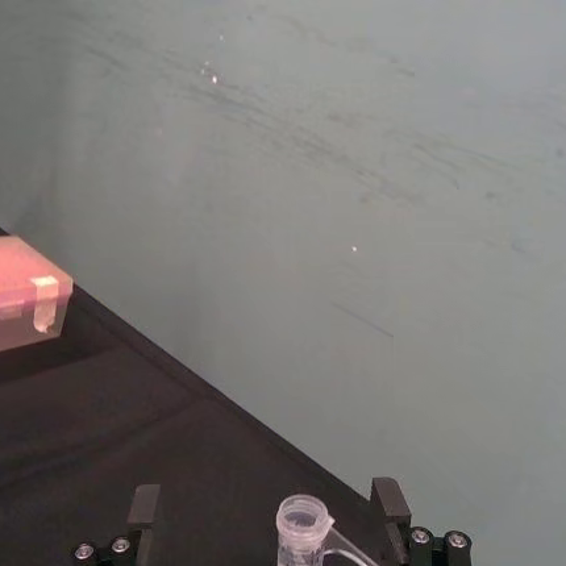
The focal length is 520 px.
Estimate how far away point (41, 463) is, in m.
0.320
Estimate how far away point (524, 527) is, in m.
0.667
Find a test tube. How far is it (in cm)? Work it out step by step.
Location: (303, 520)
Opposite edges: (278, 548), (324, 548)
Size in pixels = 324 - 278 = 46 px
Real size ≈ 1.6 cm
Depth = focal length × real size / size in pixels = 520 × 1.6 / 46 = 18.1 cm
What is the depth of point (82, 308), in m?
0.477
